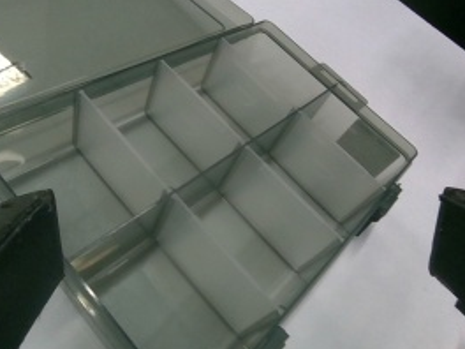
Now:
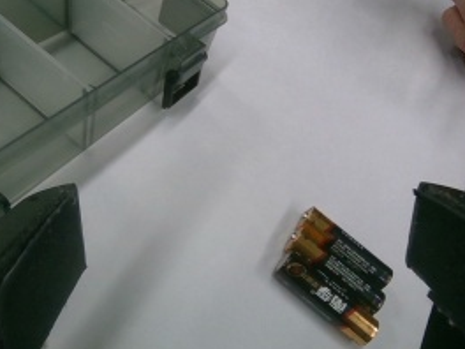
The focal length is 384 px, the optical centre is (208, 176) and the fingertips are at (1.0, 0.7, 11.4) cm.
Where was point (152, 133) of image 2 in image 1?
[341, 258]
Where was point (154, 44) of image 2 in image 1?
[369, 194]
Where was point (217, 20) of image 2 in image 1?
[409, 166]
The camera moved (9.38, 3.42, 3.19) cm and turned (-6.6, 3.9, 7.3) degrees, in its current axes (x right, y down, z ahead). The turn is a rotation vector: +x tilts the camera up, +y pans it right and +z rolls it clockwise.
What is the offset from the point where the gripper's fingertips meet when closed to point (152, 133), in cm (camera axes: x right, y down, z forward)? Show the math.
In image 1: (341, 258)
Lens distortion: small
With the camera's turn undone = (341, 258) rotated by (6.6, -3.9, -7.3) degrees = (317, 196)
Disparity in x = 317 - 152 = 165 px
Pixels from centre = 317 - 208 = 109 px
Depth = (focal length * move right - pixels from centre * move ahead) / disparity = (384 * 9.38 - 109 * 3.19) / 165 = (3601.92 - 347.71) / 165 = 3254.21 / 165 = 19.7 cm
Right of the camera = (x - centre x) * depth / focal length = (152 - 208) * 19.7 / 384 = -2.9 cm
Down from the camera = (y - centre y) * depth / focal length = (133 - 176) * 19.7 / 384 = -2.2 cm
From the fingertips = (right, down, depth) - fingertips = (-2.9, -2.2, 19.7) - (1.0, 0.7, 11.4) = (-3.9, -2.9, 8.3) cm
Between the fingers? no
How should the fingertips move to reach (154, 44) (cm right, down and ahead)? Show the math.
In image 1: (369, 194)
Lens distortion: small
With the camera's turn undone = (369, 194) rotated by (6.6, -3.9, -7.3) degrees = (338, 131)
Disparity in x = 338 - 154 = 184 px
Pixels from centre = 338 - 208 = 130 px
Depth = (focal length * move right - pixels from centre * move ahead) / disparity = (384 * 9.38 - 130 * 3.19) / 184 = (3601.92 - 414.7) / 184 = 3187.22 / 184 = 17.3 cm
Right of the camera = (x - centre x) * depth / focal length = (154 - 208) * 17.3 / 384 = -2.4 cm
Down from the camera = (y - centre y) * depth / focal length = (44 - 176) * 17.3 / 384 = -5.9 cm
From the fingertips = (right, down, depth) - fingertips = (-2.4, -5.9, 17.3) - (1.0, 0.7, 11.4) = (-3.4, -6.6, 5.9) cm
Between the fingers? no
